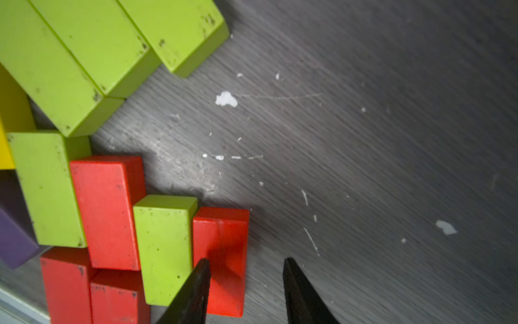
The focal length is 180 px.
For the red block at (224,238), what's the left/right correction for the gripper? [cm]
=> Approximately 1.4 centimetres left.
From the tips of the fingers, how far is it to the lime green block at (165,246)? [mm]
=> About 46 millimetres straight-line.
